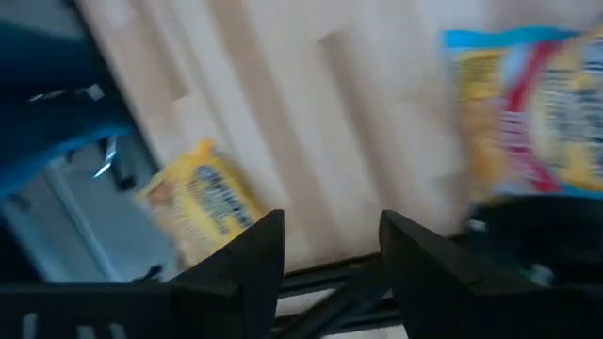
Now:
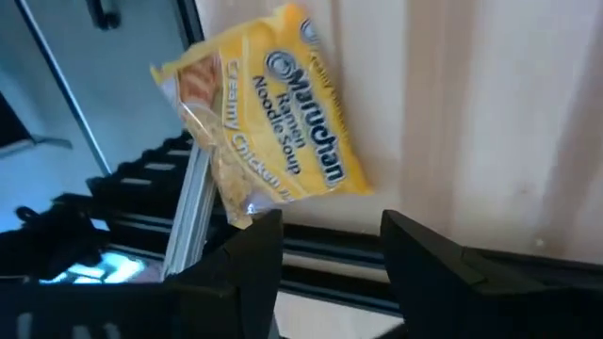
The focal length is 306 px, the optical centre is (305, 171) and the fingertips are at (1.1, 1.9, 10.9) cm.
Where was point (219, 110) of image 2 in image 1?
[173, 207]
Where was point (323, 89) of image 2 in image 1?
[230, 178]
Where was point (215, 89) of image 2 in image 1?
[169, 196]
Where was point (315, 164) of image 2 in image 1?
[236, 224]
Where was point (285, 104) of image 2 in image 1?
[209, 193]
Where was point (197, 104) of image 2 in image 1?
[160, 208]
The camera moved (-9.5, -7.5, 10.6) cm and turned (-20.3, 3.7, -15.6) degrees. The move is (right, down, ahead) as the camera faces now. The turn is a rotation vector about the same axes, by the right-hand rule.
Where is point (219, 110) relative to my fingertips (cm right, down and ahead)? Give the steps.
Same point in image 1: (173, 207)
Lens distortion: small
Corrected for the turn = (173, 207) rotated by (20.3, -3.7, 15.6) degrees = (153, 54)
Disparity in x = 153 - 219 = -66 px
Pixels from centre = 153 - 305 = -152 px
Depth = (focal length * move right - pixels from centre * move ahead) / disparity = (306 * (-9.5) - (-152) * 10.6) / (-66) = (-2907 - (-1611.2)) / (-66) = -1295.8 / (-66) = 19.6 cm
Right of the camera = (x - centre x) * depth / focal length = (219 - 305) * 19.6 / 306 = -5.5 cm
Down from the camera = (y - centre y) * depth / focal length = (110 - 171) * 19.6 / 306 = -3.9 cm
From the fingertips = (right, down, depth) - fingertips = (-5.5, -3.9, 19.6) - (1.1, 1.9, 10.9) = (-6.6, -5.8, 8.7) cm
If I closed now, would that point be between the fingertips? no
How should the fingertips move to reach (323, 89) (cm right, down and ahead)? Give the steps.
Same point in image 1: (230, 178)
Lens distortion: small
Corrected for the turn = (230, 178) rotated by (20.3, -3.7, 15.6) degrees = (219, 40)
Disparity in x = 219 - 323 = -104 px
Pixels from centre = 219 - 305 = -86 px
Depth = (focal length * move right - pixels from centre * move ahead) / disparity = (306 * (-9.5) - (-86) * 10.6) / (-104) = (-2907 - (-911.6)) / (-104) = -1995.4 / (-104) = 19.2 cm
Right of the camera = (x - centre x) * depth / focal length = (323 - 305) * 19.2 / 306 = 1.1 cm
Down from the camera = (y - centre y) * depth / focal length = (89 - 171) * 19.2 / 306 = -5.1 cm
From the fingertips = (right, down, depth) - fingertips = (1.1, -5.1, 19.2) - (1.1, 1.9, 10.9) = (0.0, -7.0, 8.3) cm
If I closed now, would that point be between the fingertips? no
